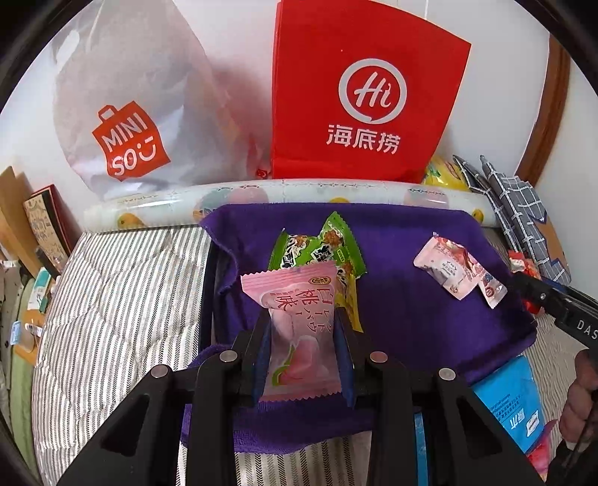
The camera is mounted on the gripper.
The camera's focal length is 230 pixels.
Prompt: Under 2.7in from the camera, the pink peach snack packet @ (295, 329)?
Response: No.

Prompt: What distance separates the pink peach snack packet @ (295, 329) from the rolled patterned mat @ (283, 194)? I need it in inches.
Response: Approximately 6in.

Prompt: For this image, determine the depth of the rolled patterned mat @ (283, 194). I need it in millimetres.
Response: Approximately 234mm.

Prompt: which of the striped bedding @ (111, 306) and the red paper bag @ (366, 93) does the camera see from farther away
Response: The red paper bag.

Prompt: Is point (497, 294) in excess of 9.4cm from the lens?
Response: Yes.

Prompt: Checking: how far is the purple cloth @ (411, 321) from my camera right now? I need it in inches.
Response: Approximately 7in.

